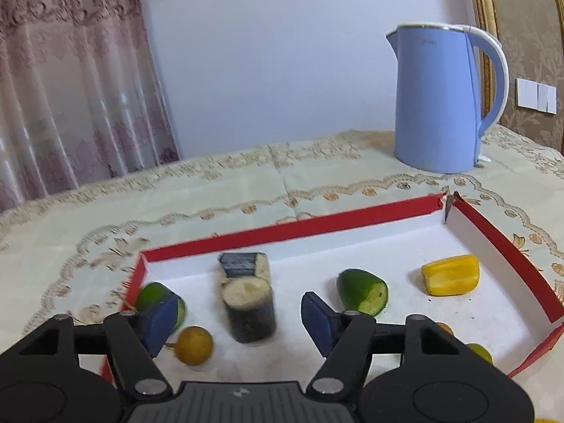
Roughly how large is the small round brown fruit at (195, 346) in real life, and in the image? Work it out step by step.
True size ≈ 2.5 cm
Edges: (177, 337), (211, 354)
Size in the image = √((211 − 177)² + (354 − 337)²) = 38 px
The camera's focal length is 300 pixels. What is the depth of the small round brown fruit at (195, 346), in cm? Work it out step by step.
Distance from the camera = focal length × true size / size in the image = 300 × 2.5 / 38 = 19.7 cm
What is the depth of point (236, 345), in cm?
20.1
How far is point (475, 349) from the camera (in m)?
0.121
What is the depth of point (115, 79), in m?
1.027
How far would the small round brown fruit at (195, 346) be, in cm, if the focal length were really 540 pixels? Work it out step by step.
Distance from the camera = focal length × true size / size in the image = 540 × 2.5 / 38 = 35.5 cm
